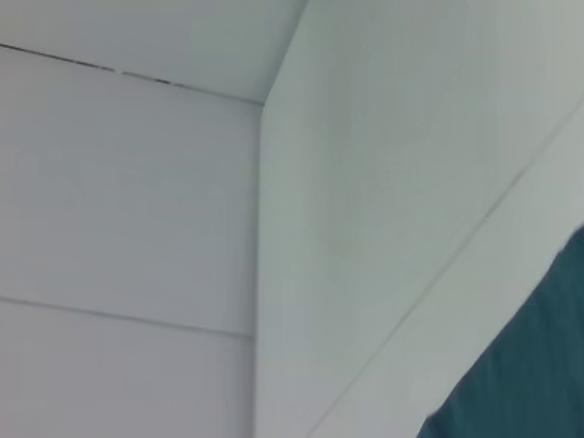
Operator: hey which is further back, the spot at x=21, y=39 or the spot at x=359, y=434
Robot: spot at x=21, y=39
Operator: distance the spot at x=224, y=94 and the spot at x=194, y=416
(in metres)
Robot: 0.50
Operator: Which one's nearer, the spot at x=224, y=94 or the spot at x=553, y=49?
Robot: spot at x=553, y=49
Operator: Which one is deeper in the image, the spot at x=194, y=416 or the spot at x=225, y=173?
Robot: spot at x=225, y=173
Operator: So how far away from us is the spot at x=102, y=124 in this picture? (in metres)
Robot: 1.25
